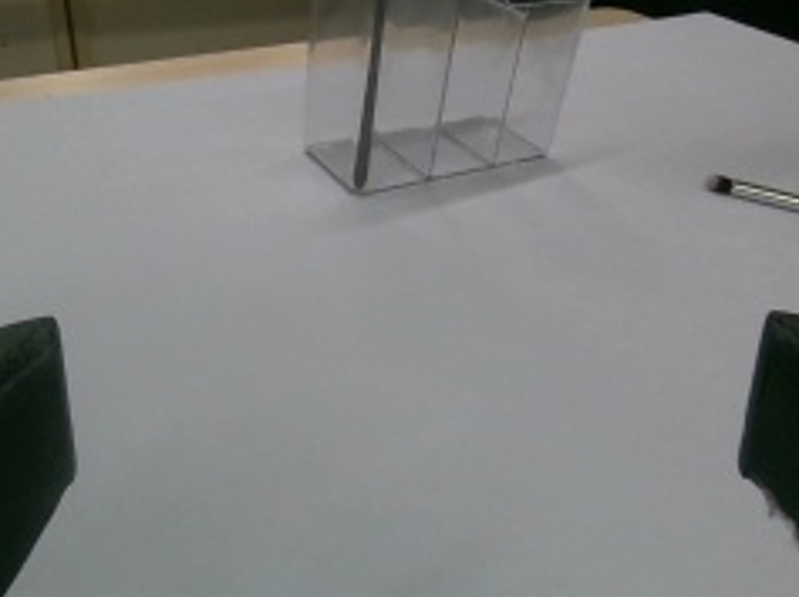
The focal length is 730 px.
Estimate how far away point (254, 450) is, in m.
0.222
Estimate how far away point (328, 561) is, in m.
0.193
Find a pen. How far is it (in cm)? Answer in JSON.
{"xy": [723, 187], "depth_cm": 38.3}
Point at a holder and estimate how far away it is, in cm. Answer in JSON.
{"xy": [480, 35], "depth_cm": 33.0}
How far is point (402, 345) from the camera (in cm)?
26.6
